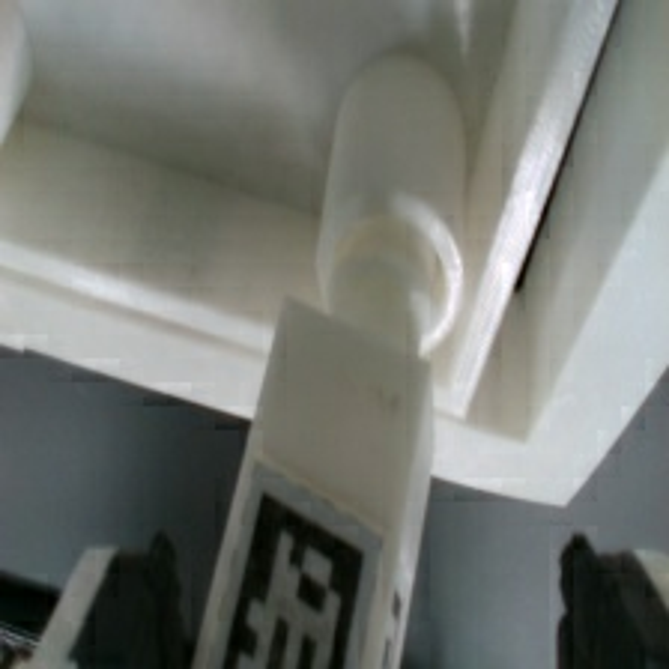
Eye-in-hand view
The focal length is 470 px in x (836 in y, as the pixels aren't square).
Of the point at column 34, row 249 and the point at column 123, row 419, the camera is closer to the point at column 34, row 249.
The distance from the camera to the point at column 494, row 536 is 0.225 meters.
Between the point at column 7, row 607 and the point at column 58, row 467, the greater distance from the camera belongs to the point at column 7, row 607.
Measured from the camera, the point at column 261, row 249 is 0.135 meters away.
